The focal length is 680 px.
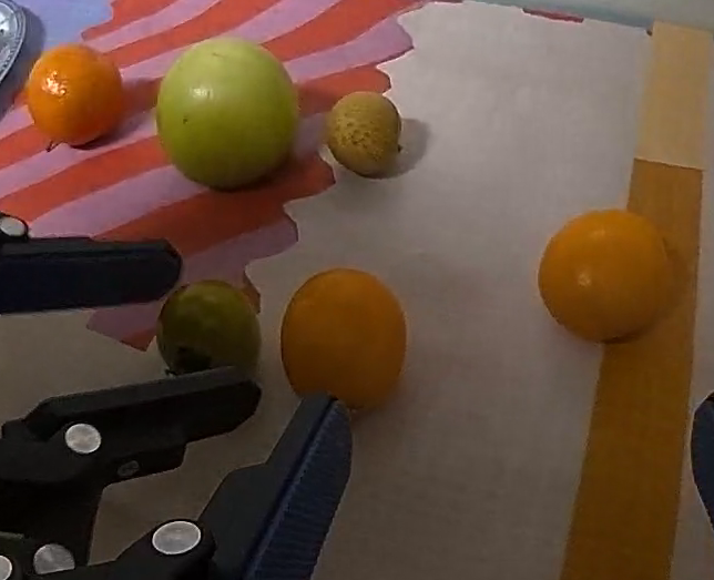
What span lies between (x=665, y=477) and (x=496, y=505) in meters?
0.042

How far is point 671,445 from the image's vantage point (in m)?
0.154

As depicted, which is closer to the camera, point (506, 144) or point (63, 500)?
point (63, 500)

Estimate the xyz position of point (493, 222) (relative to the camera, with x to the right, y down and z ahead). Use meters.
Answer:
(0.042, -0.021, 0.208)

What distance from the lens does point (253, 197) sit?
22.8cm

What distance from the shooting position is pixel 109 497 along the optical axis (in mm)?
165

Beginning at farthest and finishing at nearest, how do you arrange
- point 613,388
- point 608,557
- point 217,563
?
point 613,388 → point 608,557 → point 217,563

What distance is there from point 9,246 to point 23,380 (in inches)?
2.26

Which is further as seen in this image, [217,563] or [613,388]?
[613,388]

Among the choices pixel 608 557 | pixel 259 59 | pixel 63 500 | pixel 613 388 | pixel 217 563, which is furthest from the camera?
pixel 259 59

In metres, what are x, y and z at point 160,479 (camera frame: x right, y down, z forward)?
(-0.052, 0.048, 0.167)

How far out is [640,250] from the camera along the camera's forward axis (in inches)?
6.29

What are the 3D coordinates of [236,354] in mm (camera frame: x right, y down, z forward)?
(-30, 16, 168)

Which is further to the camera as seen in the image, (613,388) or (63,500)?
(613,388)

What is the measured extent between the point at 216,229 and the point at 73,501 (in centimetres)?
12.1

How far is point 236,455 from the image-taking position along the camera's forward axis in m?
0.169

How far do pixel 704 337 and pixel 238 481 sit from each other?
135 millimetres

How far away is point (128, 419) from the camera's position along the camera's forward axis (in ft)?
0.442

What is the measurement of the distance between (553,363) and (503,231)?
0.162ft

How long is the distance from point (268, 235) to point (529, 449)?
105 millimetres

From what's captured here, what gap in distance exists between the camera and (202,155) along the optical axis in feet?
0.703

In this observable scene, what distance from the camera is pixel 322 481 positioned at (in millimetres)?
108

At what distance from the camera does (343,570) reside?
0.148 meters
